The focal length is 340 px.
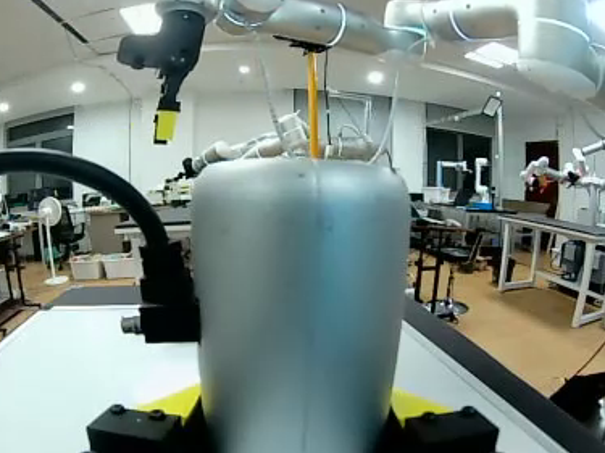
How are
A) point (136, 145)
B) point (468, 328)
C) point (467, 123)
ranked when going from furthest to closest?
point (467, 123), point (136, 145), point (468, 328)

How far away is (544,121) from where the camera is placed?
4.95 meters

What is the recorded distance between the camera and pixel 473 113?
193.90 inches

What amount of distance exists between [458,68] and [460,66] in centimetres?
5.6

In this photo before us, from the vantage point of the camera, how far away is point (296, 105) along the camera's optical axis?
204.11 inches

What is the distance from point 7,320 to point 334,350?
3.21 meters

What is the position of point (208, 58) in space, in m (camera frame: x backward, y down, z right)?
(-3.714, -2.084, -1.118)

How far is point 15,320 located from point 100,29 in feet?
9.23

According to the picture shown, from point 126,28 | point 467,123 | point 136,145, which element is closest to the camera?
point 126,28

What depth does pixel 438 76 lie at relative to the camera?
14.164 feet

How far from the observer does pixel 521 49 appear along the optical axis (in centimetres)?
38.4

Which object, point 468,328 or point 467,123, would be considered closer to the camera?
point 468,328

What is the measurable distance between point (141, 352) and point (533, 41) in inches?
26.49

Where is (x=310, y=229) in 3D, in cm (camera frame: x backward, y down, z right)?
(-6.7, 0.1, 0.2)

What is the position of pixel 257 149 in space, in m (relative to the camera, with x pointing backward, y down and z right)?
(-1.659, -0.388, -0.222)

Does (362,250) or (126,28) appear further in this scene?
(126,28)

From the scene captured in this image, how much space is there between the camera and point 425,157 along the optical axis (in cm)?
546.8

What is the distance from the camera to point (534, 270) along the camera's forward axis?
3054 mm

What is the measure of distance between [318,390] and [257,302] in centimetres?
2.5

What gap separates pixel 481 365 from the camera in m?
0.33

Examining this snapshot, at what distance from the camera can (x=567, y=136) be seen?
4441 mm

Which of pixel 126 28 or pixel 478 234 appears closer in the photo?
pixel 478 234

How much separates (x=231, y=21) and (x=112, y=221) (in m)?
3.78
